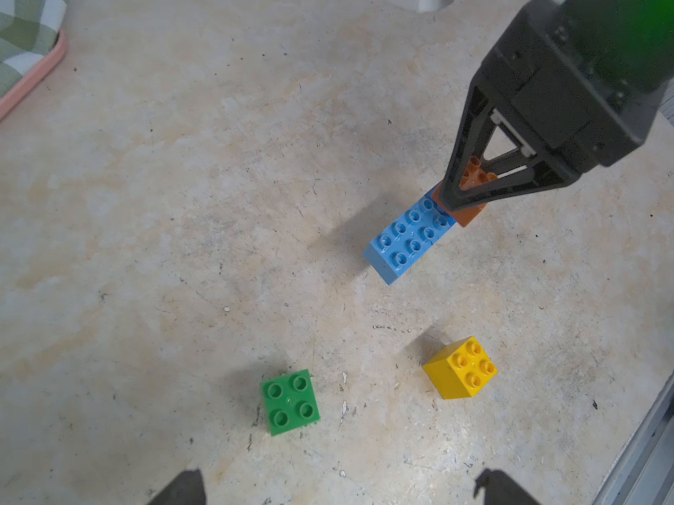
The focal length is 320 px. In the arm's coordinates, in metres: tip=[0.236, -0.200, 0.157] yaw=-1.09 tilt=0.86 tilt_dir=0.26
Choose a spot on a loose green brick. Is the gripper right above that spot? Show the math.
Loose green brick: at (290, 401)
Spot straight below the gripper: (281, 448)
Offset right in the image ≈ 0.000 m
Offset up in the image ≈ 0.027 m
Image right, in the arm's axes = (cos(yaw), sin(yaw)) = (cos(-1.09), sin(-1.09)) = (0.462, -0.887)
Image up, in the arm's axes = (-sin(yaw), cos(yaw)) = (0.887, 0.462)
Move = offset right × image right + offset up × image up = 0.000 × (0.462, -0.887) + 0.027 × (0.887, 0.462) = (0.024, 0.012) m
New position = tip + move = (0.236, -0.200) + (0.024, 0.012) = (0.260, -0.188) m
Distance to move = √(0.024² + 0.012²) = 0.027 m
Lined up (within 0.02 m)? 0.027 ≥ 0.02, so no
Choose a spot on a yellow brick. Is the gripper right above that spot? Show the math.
Yellow brick: at (459, 367)
Spot straight below the gripper: (281, 448)
Offset right in the image ≈ 0.121 m
Offset up in the image ≈ 0.052 m
Image right, in the arm's axes = (cos(yaw), sin(yaw)) = (cos(-1.09), sin(-1.09)) = (0.462, -0.887)
Image up, in the arm's axes = (-sin(yaw), cos(yaw)) = (0.887, 0.462)
Move = offset right × image right + offset up × image up = 0.121 × (0.462, -0.887) + 0.052 × (0.887, 0.462) = (0.102, -0.083) m
New position = tip + move = (0.236, -0.200) + (0.102, -0.083) = (0.338, -0.283) m
Distance to move = √(0.102² + (-0.083)²) = 0.132 m
Lined up (within 0.02 m)? 0.132 ≥ 0.02, so no
